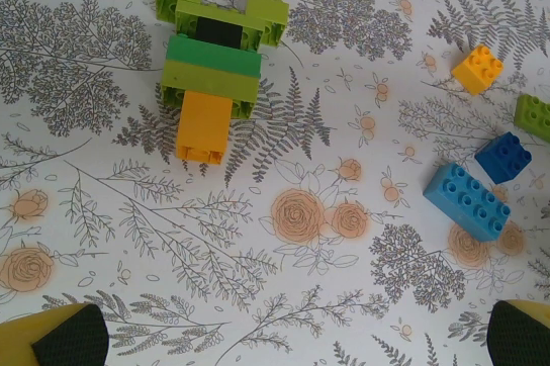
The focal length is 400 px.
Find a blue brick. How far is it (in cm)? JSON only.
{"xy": [459, 195], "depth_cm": 30.6}
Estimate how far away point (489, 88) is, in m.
0.37
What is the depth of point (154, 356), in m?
0.24
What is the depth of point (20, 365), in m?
0.07
